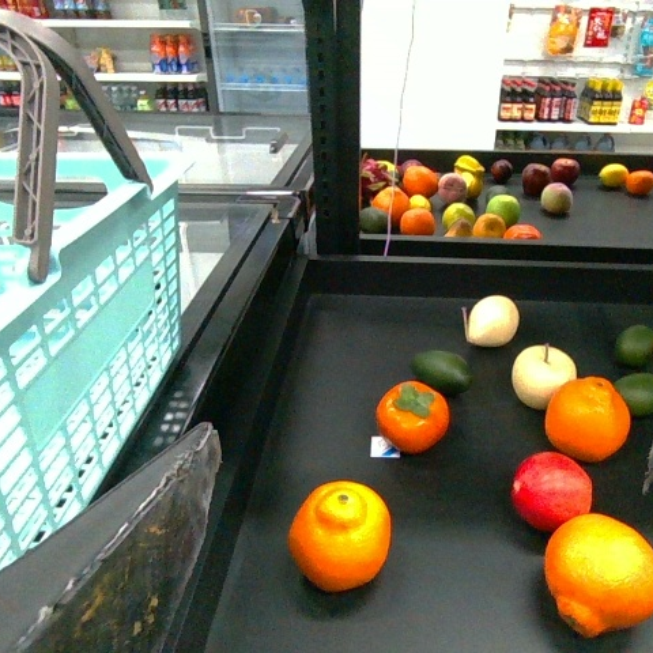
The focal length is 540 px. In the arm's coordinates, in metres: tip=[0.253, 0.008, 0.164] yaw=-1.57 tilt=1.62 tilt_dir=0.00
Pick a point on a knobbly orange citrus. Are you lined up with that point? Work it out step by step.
Knobbly orange citrus: pixel (604, 573)
Going straight down, the gripper lands: below the picture
Offset right in the picture: about 0.182 m
Offset up in the picture: about 0.222 m
Picture right, in the arm's axes = (cos(yaw), sin(yaw)) = (cos(-1.57), sin(-1.57)) = (0.001, -1.000)
Picture up, in the arm's axes = (-sin(yaw), cos(yaw)) = (1.000, 0.001)
Move = offset right * picture right + offset up * picture up = 0.182 * (0.001, -1.000) + 0.222 * (1.000, 0.001) = (0.222, -0.182) m
Goal = tip + move = (0.253, 0.008) + (0.222, -0.182) = (0.475, -0.174) m
Length of the move = sqrt(0.222^2 + (-0.182)^2) = 0.287 m
Lined up (within 0.02 m)? 0.287 >= 0.02, so no
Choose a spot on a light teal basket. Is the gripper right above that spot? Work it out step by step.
Light teal basket: pixel (46, 354)
Going straight down, the gripper lands: below the picture
Offset right in the picture: about -0.186 m
Offset up in the picture: about 0.170 m
Picture right, in the arm's axes = (cos(yaw), sin(yaw)) = (cos(-1.57), sin(-1.57)) = (0.001, -1.000)
Picture up, in the arm's axes = (-sin(yaw), cos(yaw)) = (1.000, 0.001)
Move = offset right * picture right + offset up * picture up = -0.186 * (0.001, -1.000) + 0.170 * (1.000, 0.001) = (0.170, 0.186) m
Goal = tip + move = (0.253, 0.008) + (0.170, 0.186) = (0.423, 0.194) m
Length of the move = sqrt(0.170^2 + 0.186^2) = 0.252 m
Lined up (within 0.02 m)? 0.252 >= 0.02, so no
